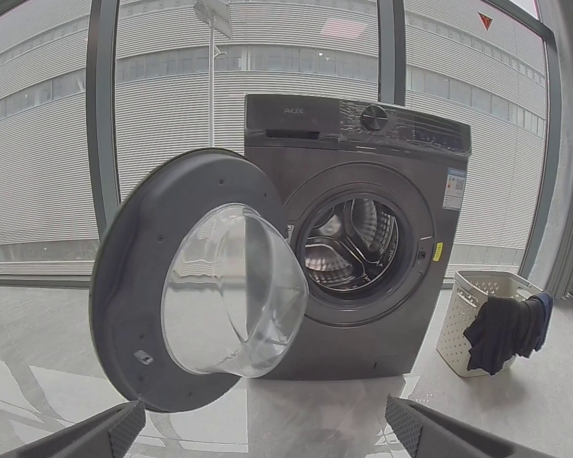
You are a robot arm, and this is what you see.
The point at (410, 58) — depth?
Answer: About 1.275 metres.
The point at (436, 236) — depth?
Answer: About 0.670 metres.
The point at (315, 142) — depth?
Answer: About 0.587 metres.
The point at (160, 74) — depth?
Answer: About 1.166 metres.
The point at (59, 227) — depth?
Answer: About 1.257 metres.
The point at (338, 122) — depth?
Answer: About 0.576 metres.
